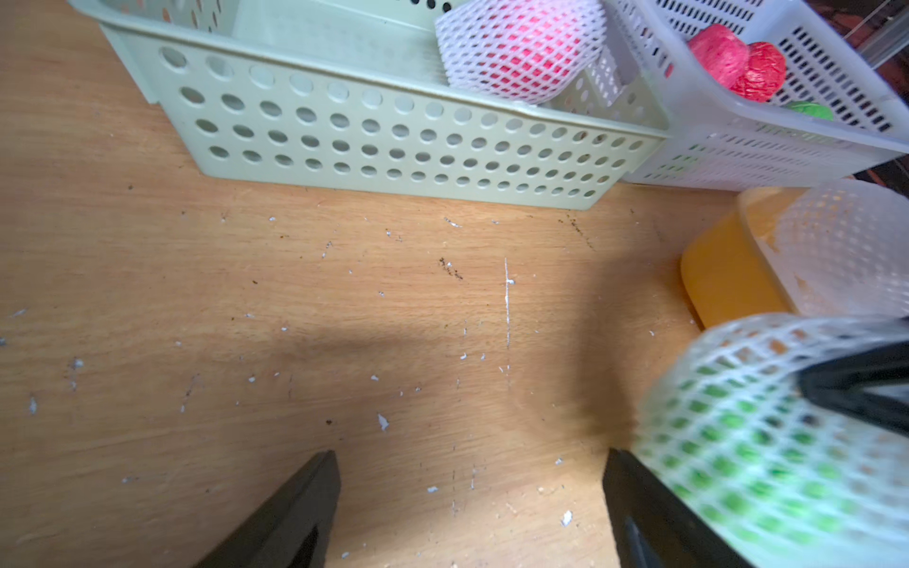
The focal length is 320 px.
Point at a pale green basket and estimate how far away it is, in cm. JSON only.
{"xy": [301, 91], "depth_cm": 14.2}
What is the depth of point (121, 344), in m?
0.14
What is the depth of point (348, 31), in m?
0.26
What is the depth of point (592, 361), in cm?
21.3
